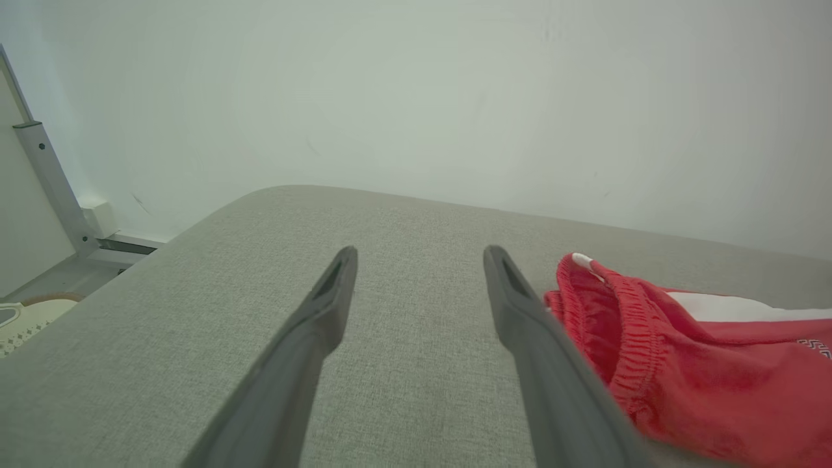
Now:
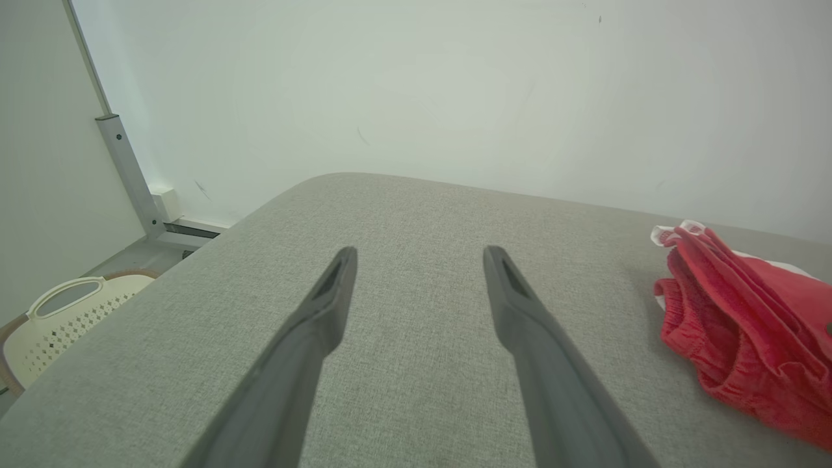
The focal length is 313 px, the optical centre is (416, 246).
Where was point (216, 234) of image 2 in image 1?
[153, 249]
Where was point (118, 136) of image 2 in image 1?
[41, 146]
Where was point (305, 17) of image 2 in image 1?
[246, 21]
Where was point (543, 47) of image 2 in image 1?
[490, 59]
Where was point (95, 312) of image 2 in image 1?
[11, 342]
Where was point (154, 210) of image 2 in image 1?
[84, 225]
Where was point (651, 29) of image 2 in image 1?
[593, 44]
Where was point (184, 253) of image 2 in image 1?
[118, 272]
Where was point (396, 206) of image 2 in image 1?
[342, 223]
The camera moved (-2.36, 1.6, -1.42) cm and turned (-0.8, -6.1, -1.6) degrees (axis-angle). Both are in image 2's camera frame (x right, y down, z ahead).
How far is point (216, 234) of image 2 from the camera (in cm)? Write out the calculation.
Same point in image 1: (153, 249)
Lens distortion: too large to triangulate
Depth ≈ 88.3 cm
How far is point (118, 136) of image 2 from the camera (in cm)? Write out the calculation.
Same point in image 1: (41, 146)
Lens distortion: too large to triangulate
Depth ≈ 78.3 cm
